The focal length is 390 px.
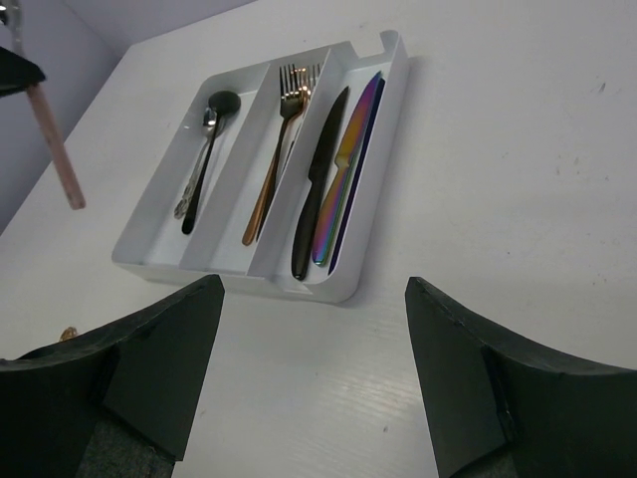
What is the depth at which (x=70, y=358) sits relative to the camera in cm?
7.0

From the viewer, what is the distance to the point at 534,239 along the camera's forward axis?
9.88 inches

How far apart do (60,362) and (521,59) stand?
0.378 m

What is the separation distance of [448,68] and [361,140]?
107 mm

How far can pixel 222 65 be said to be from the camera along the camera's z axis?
572 millimetres

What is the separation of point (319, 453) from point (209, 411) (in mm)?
99

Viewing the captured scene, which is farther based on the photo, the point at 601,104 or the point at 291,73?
the point at 291,73

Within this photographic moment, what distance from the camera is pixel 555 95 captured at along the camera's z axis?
11.65 inches

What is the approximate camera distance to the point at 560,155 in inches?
10.65

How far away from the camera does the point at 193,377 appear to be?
121 millimetres

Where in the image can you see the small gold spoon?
(68, 334)

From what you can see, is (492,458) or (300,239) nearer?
(492,458)

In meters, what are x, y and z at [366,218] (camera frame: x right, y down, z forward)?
(0.031, -0.014, 0.306)

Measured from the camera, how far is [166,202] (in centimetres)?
44.1

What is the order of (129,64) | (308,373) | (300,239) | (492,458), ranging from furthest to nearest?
(129,64)
(300,239)
(308,373)
(492,458)

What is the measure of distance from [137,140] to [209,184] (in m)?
0.225

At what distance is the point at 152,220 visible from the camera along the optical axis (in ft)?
1.404

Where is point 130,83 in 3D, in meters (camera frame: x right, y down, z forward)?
(-0.357, -0.278, 0.703)
